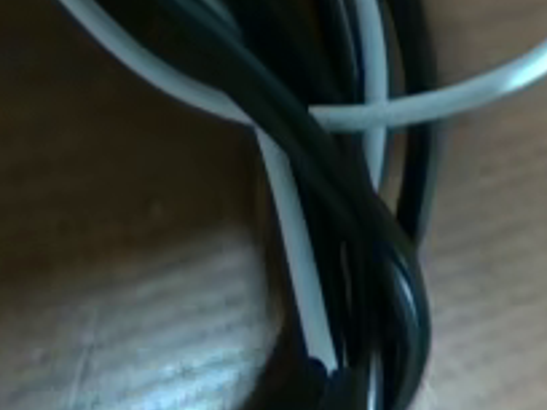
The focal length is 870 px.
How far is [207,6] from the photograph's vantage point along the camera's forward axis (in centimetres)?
11.0

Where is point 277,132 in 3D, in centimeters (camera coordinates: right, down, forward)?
(0.1, -0.9, 10.9)

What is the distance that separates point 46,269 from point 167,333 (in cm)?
1.7

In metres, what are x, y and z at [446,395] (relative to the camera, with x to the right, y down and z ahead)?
(0.027, 0.029, 0.136)

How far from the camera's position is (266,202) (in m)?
0.124

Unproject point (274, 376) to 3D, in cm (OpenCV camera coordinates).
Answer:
(0.1, 2.4, 12.9)

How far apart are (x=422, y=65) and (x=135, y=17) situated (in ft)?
0.125

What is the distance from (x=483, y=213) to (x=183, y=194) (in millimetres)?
44

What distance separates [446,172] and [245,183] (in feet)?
0.097

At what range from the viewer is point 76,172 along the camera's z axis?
118 mm

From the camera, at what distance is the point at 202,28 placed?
0.353 ft

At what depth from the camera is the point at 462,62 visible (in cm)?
12.6

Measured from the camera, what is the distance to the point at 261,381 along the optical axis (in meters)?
0.129

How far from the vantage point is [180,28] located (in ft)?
0.358

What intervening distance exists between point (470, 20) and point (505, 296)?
0.044 m

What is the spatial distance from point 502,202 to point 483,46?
2.4cm

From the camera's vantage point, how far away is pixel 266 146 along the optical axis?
0.378ft

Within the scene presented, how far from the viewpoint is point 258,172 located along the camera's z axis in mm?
123
